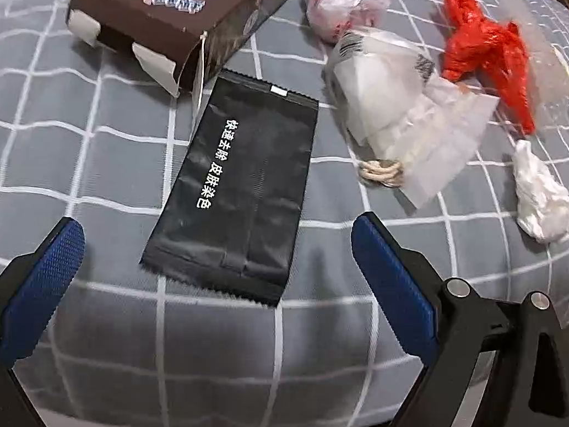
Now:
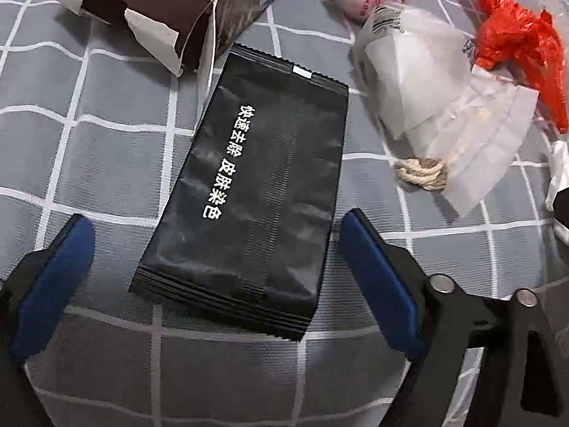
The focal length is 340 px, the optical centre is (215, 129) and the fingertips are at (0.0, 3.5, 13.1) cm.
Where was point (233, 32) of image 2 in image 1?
[221, 59]
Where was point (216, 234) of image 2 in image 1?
[207, 220]
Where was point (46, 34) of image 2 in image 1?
[65, 61]
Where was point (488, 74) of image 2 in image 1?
[452, 84]
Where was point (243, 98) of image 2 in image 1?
[229, 113]
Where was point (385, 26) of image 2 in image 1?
[350, 49]
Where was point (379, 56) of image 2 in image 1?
[344, 75]
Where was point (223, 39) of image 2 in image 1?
[212, 66]
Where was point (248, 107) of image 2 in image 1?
[232, 121]
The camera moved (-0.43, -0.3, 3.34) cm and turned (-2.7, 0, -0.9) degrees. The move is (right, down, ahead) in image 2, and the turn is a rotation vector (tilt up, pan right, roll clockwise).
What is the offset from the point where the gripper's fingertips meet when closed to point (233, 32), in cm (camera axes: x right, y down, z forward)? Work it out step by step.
Same point in image 1: (221, 59)
Lens distortion: small
With the camera's turn undone = (221, 59) rotated by (2.7, 0, 0.9) degrees = (222, 42)
Shift in x = 222 - 233 = -11 px
Pixels from centre = 222 - 215 = 7 px
Depth = (focal length × move right - pixels from centre × move ahead) / shift = (340 × (-0.43) - 7 × 3.34) / (-11) = (-146.2 - 23.38) / (-11) = -169.58 / (-11) = 15.4 cm
Right of the camera = (x - centre x) × depth / focal length = (233 - 215) × 15.4 / 340 = 0.8 cm
Down from the camera = (y - centre y) × depth / focal length = (32 - 129) × 15.4 / 340 = -4.4 cm
Offset = (right, down, depth) - fingertips = (0.8, -4.4, 15.4) - (0.0, 3.5, 13.1) = (0.8, -7.9, 2.3) cm
Between the fingers? no
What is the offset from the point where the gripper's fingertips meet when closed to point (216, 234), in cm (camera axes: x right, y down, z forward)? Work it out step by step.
Same point in image 1: (207, 220)
Lens distortion: small
With the camera's turn undone = (207, 220) rotated by (2.7, 0, 0.9) degrees = (206, 203)
Shift in y = 203 - 234 = -31 px
Pixels from centre = 203 - 129 = 74 px
Depth = (focal length × move down - pixels from centre × move ahead) / shift = (340 × (-0.3) - 74 × 3.34) / (-31) = (-102 - 247.16) / (-31) = -349.16 / (-31) = 11.3 cm
Right of the camera = (x - centre x) × depth / focal length = (216 - 215) × 11.3 / 340 = 0.0 cm
Down from the camera = (y - centre y) × depth / focal length = (234 - 129) × 11.3 / 340 = 3.5 cm
Offset = (right, down, depth) - fingertips = (0.0, 3.5, 11.3) - (0.0, 3.5, 13.1) = (0.0, 0.0, -1.8) cm
Between the fingers? yes
